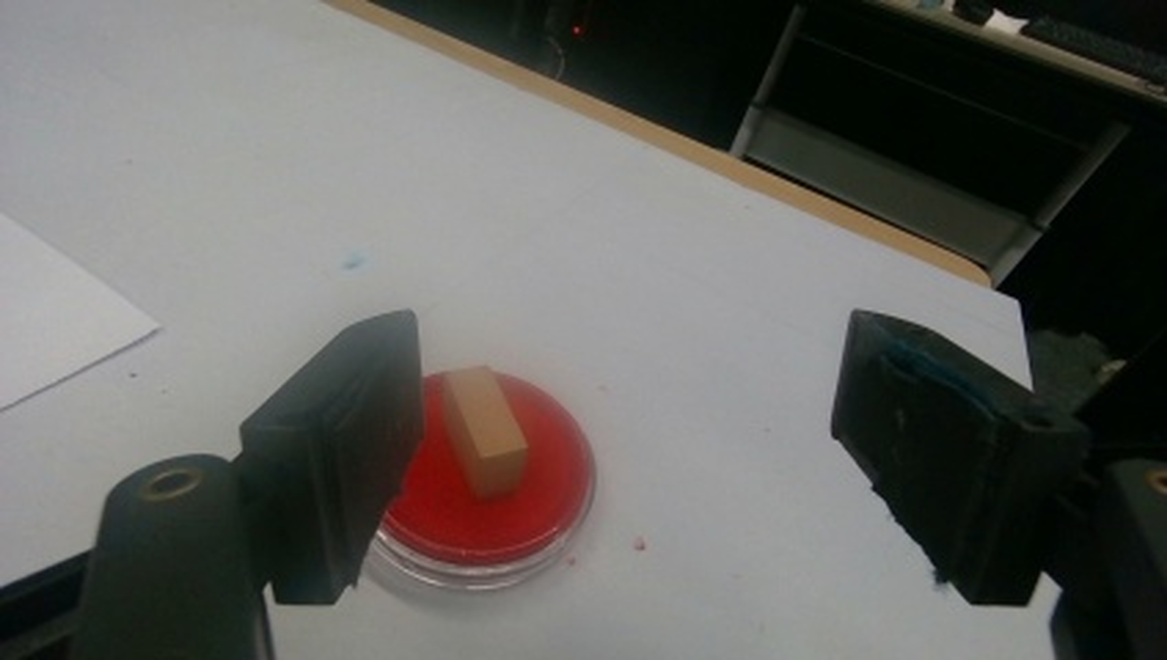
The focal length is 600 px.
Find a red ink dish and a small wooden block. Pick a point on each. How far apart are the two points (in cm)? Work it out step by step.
Red ink dish: pixel (463, 543), depth: about 17.3 cm
Small wooden block: pixel (488, 438), depth: about 17.5 cm
Difference across the image: about 3.1 cm
Depth difference = 17.5 - 17.3 = 0.2 cm
Total distance = sqrt(difference across the image^2 + depth difference^2) = sqrt(3.1^2 + 0.2^2) = 3.1 cm
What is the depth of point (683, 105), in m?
1.725
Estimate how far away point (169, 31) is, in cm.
42.0
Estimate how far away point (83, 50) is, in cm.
37.1
